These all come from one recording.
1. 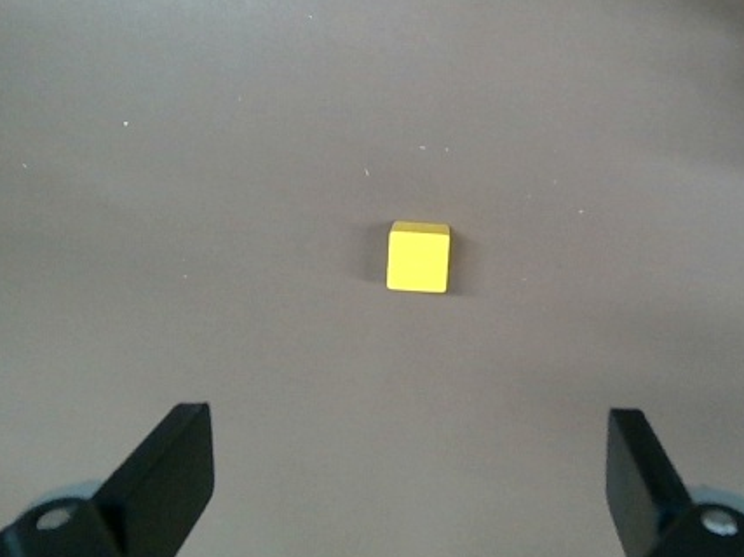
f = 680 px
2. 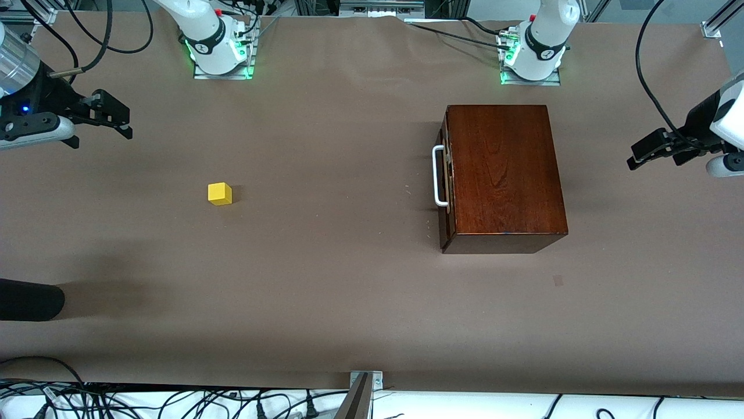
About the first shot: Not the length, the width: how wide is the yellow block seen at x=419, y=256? Around 5.2 cm, I'd say.
